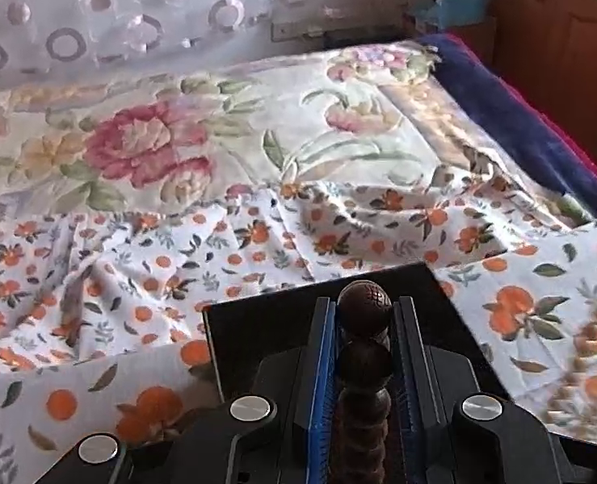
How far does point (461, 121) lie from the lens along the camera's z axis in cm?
103.0

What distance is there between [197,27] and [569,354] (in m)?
1.870

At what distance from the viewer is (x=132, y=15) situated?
1688 mm

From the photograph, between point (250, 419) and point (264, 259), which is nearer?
point (250, 419)

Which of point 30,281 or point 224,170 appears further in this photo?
point 224,170

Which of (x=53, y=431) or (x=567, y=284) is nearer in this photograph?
(x=53, y=431)

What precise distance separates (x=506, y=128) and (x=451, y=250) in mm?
501

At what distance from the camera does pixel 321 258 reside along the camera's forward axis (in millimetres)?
730

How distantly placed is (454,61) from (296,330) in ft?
3.785

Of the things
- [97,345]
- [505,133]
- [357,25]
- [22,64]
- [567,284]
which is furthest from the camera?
[357,25]

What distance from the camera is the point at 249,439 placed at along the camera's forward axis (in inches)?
3.01

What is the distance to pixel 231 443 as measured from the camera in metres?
0.073

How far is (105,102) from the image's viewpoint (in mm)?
1103

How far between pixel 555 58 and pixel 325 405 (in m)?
1.724

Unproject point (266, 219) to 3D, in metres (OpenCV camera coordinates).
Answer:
(-0.051, -0.036, 0.786)

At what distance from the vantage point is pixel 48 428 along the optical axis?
10.08 inches

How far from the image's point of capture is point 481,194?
0.813m

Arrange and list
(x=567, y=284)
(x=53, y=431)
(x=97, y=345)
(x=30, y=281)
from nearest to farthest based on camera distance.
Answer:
1. (x=53, y=431)
2. (x=567, y=284)
3. (x=97, y=345)
4. (x=30, y=281)

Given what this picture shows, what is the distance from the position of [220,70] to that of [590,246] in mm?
1051

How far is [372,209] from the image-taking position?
79.3cm

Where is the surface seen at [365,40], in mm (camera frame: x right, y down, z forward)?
(271, -847, 1962)

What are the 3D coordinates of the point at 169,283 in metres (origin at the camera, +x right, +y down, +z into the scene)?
(-0.175, 0.058, 0.655)

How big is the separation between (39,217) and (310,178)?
49.8cm
